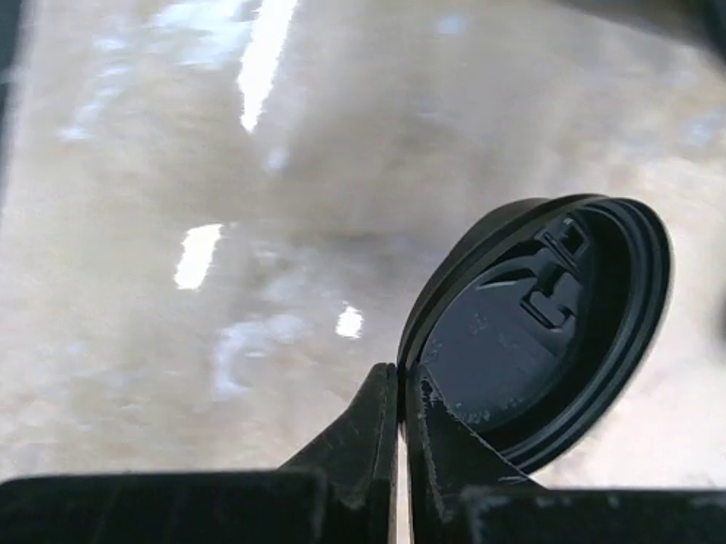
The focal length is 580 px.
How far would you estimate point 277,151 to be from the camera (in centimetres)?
18.7

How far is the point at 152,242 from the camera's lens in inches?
7.34

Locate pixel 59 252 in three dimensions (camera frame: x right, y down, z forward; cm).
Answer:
(-9.0, -0.6, 17.8)

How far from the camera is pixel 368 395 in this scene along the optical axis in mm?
116

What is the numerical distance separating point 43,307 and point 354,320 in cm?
10.4

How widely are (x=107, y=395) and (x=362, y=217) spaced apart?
4.25 inches

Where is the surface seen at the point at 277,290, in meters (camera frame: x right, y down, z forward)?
(-0.030, 0.007, 0.208)

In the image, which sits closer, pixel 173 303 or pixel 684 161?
pixel 173 303

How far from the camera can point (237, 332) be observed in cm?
21.0

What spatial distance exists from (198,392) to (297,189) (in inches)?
3.31

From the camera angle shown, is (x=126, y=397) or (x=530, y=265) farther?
(x=126, y=397)

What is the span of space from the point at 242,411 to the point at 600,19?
0.646ft

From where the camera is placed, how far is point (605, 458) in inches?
12.80

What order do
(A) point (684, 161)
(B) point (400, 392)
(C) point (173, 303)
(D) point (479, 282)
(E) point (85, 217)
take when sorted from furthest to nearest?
(A) point (684, 161)
(C) point (173, 303)
(E) point (85, 217)
(D) point (479, 282)
(B) point (400, 392)

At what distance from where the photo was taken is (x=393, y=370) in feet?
0.442

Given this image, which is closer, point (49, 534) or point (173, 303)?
point (49, 534)

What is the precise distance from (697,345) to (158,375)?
280 millimetres

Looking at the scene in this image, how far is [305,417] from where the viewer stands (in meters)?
0.236

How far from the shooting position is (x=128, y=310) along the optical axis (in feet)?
0.633

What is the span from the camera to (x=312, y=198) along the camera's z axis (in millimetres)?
197

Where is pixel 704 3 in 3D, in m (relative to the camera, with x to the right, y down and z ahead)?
(0.067, -0.053, 0.110)

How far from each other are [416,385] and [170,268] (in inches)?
4.11

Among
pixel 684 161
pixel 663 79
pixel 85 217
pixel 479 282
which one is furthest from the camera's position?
pixel 684 161
